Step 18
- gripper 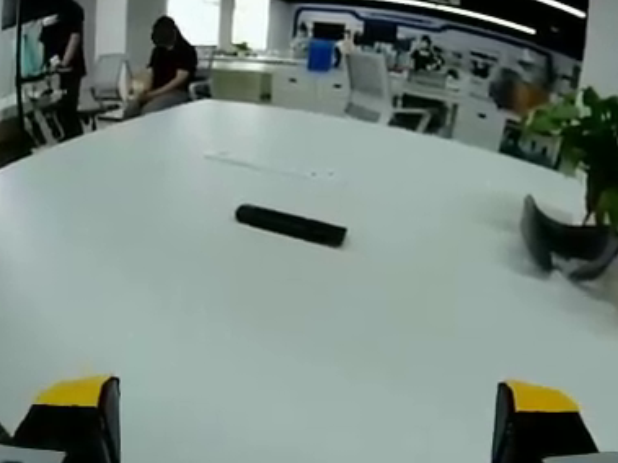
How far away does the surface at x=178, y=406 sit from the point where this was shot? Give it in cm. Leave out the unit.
21.6
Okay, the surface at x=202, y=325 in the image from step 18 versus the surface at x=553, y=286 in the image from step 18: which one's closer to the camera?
surface at x=202, y=325 in the image from step 18
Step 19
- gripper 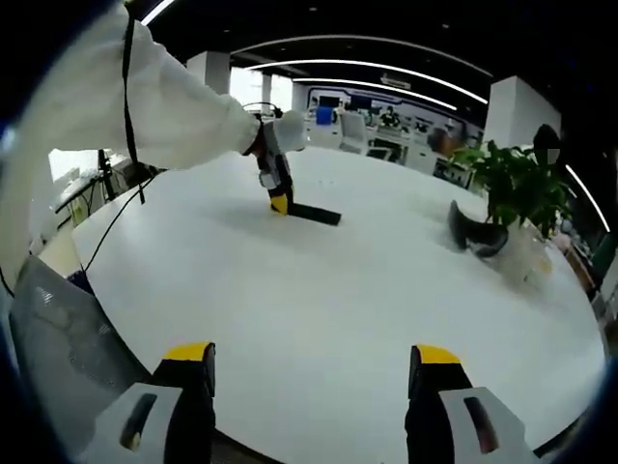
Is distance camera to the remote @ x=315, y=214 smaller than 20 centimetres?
No.
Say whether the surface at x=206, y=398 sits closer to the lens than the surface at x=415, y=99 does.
Yes.
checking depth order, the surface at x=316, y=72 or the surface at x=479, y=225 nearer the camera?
surface at x=479, y=225
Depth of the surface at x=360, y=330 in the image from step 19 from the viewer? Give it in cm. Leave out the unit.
22.2
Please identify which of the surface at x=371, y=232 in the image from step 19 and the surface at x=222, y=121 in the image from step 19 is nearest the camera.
surface at x=222, y=121 in the image from step 19
